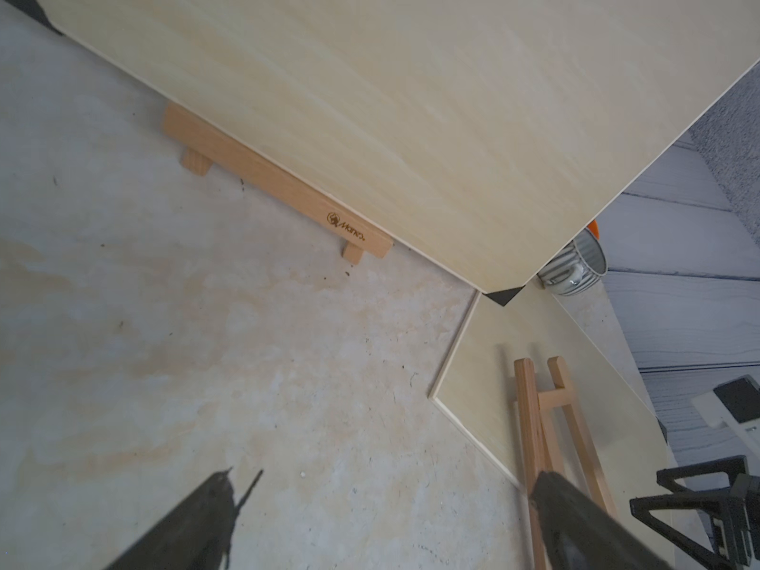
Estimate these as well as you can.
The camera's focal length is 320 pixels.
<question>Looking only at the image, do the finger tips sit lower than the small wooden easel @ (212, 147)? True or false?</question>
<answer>True.</answer>
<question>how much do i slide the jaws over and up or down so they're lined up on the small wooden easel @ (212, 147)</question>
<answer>Left by 0.124 m and up by 0.077 m.</answer>
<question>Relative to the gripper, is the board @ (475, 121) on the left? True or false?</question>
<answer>False.</answer>
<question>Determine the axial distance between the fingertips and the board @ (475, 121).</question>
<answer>About 0.199 m.</answer>
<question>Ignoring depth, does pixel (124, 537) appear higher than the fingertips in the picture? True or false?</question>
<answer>False.</answer>
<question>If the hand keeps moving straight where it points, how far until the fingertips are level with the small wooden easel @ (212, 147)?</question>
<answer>About 0.201 m.</answer>
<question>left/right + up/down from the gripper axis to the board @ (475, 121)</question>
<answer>Right by 0.072 m and up by 0.092 m.</answer>
